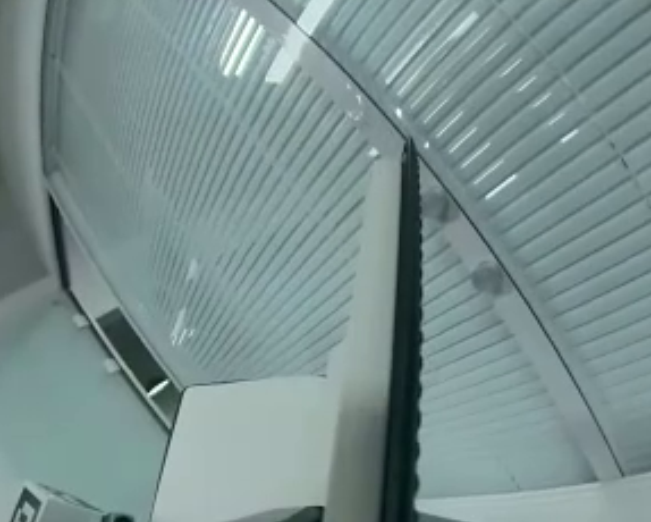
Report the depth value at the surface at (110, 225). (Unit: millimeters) About 1133 mm
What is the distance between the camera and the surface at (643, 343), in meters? About 0.296 m
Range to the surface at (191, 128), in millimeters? About 676 mm
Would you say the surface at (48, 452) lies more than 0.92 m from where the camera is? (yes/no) Yes
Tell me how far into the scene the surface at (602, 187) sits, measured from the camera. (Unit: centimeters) About 29.6 cm
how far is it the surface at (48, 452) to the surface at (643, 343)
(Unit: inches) About 102.5 in
